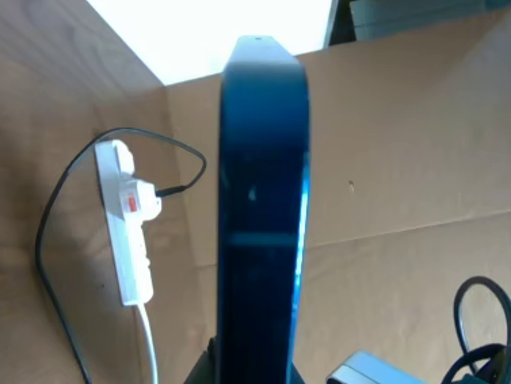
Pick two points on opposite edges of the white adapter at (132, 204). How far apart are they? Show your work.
Actual size ≈ 20.4 cm
Opposite edges: (121, 141), (149, 299)
Size in the image = √((149 − 121)² + (299 − 141)²) = 160 px
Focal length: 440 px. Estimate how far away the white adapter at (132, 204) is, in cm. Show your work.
Depth = focal length × actual size ÷ size in the image = 440 × 20.4 ÷ 160 = 56.1 cm
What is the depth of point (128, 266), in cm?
54.4
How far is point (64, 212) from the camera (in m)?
0.444
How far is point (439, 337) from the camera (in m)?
0.891
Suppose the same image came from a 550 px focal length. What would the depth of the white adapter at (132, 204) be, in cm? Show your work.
Depth = focal length × actual size ÷ size in the image = 550 × 20.4 ÷ 160 = 70.1 cm
